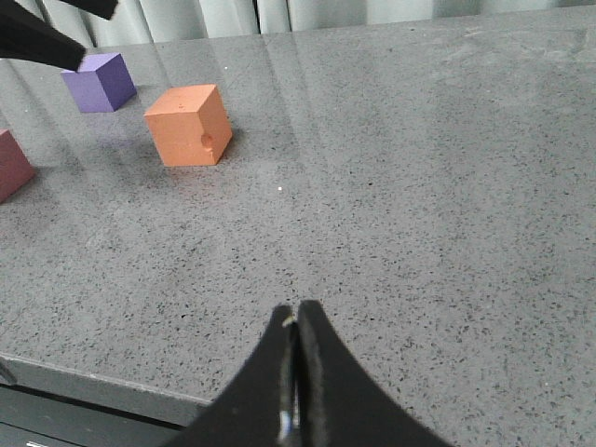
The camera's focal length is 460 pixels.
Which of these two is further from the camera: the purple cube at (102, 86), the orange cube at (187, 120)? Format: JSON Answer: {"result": "purple cube"}
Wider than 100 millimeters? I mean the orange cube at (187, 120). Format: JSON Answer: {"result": false}
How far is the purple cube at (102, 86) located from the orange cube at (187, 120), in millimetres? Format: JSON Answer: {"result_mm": 239}
